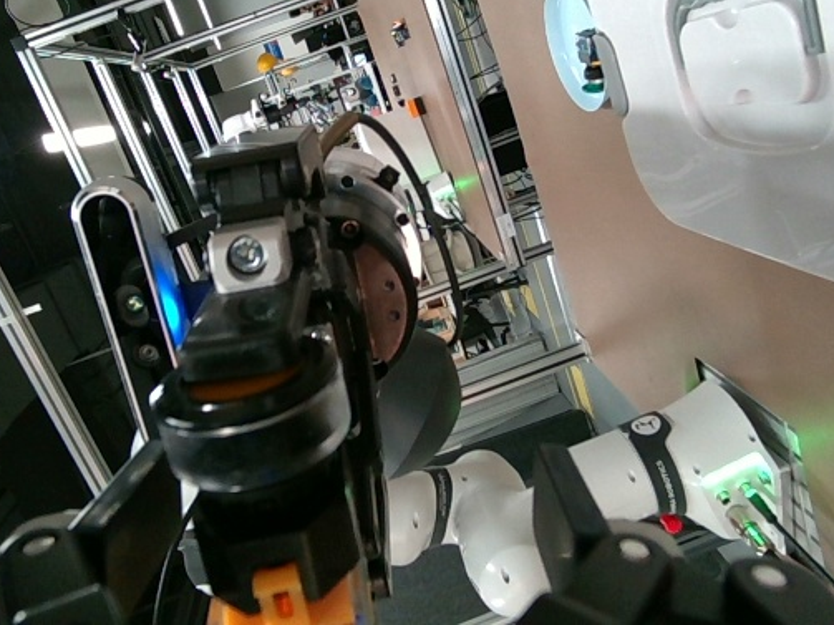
Is the orange switch at pixel (282, 599) rightward of where the gripper currently is?
(1) No (2) Yes
Answer: 1
Where is the orange switch at pixel (282, 599) vertically relative to where my hand is pointing, in the wrist camera image?
Answer: Down by 17mm
